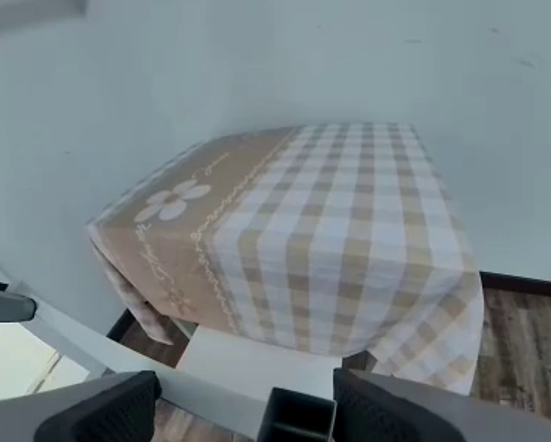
Report the depth value at the point at x=212, y=157.
A. 35.8 cm B. 125.2 cm C. 67.0 cm
C
How far away does the point at x=112, y=167 sit from the point where this was shot?
A. 658.4 cm B. 98.8 cm C. 349.8 cm D. 185.9 cm
B
Is the point at x=377, y=242 more distant from the camera than 20 cm?
A. Yes B. No
A
How far are the point at x=397, y=123 and the point at x=199, y=223 from each other?
A. 66.4 cm B. 137.9 cm C. 95.7 cm
A
What depth does the camera see the point at x=397, y=123 at?
A. 66.6 cm B. 97.5 cm
A
